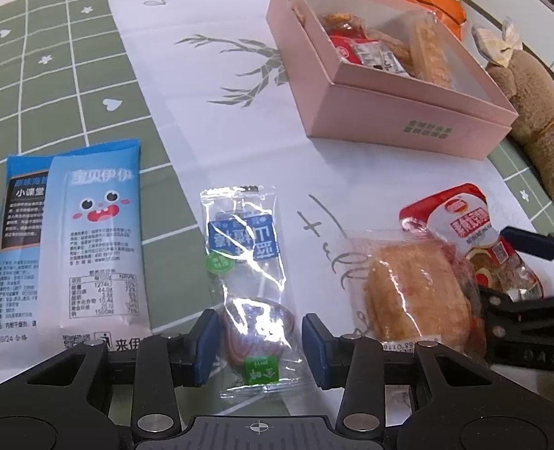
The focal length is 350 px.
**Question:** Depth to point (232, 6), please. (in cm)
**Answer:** Looks like 34.9cm.

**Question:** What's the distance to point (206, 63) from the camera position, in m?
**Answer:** It's 0.276m away.

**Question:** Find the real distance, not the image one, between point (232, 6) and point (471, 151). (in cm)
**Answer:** I'd say 30.5cm.

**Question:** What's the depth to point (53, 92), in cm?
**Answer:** Point (53, 92) sits about 22.2cm away.

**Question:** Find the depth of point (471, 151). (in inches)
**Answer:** About 11.6in.

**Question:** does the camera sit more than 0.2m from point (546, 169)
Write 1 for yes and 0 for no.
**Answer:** 1

